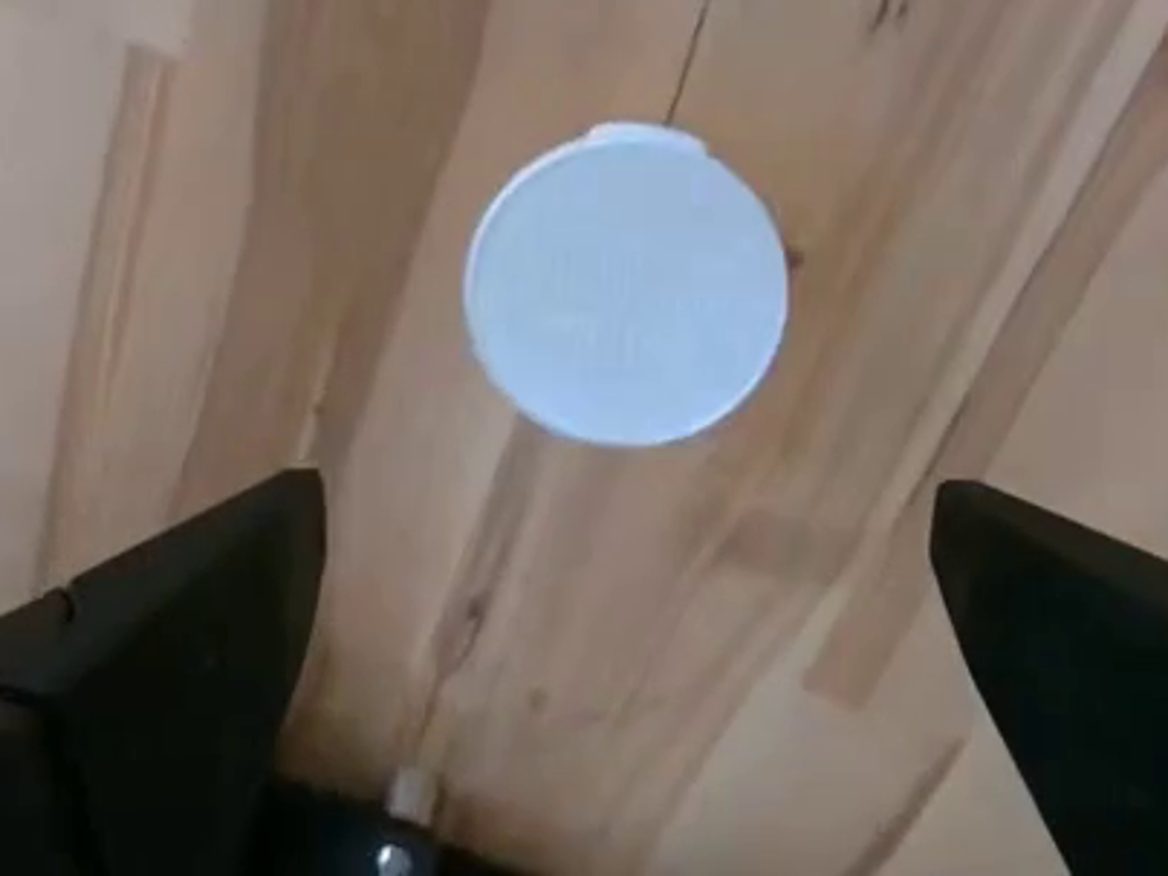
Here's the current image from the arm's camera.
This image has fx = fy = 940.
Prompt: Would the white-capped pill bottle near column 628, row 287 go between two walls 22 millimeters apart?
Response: No.

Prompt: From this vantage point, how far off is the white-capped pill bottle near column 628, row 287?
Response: Maybe 5.1 inches.

